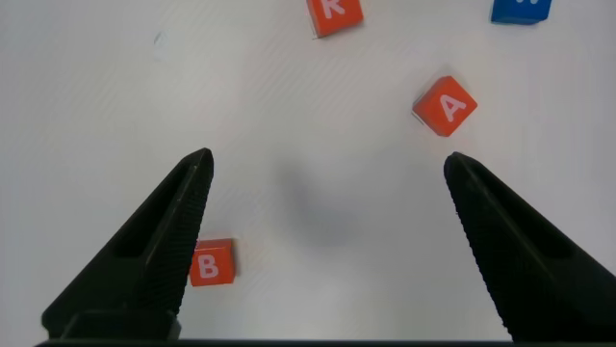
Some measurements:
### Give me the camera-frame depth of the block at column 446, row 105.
About 208 mm.

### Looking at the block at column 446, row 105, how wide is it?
About 33 mm.

